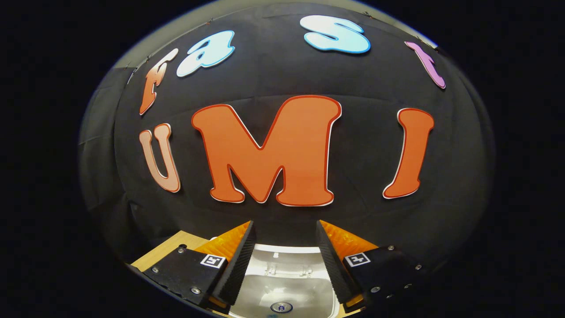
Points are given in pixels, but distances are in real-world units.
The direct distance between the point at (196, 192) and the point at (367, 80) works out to 0.584 m.
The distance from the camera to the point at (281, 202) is 0.336 m.
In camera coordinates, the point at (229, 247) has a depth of 0.082 m.
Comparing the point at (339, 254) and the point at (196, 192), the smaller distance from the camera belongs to the point at (339, 254).
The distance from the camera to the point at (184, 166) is 0.350 m.
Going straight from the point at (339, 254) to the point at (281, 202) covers 0.272 m.
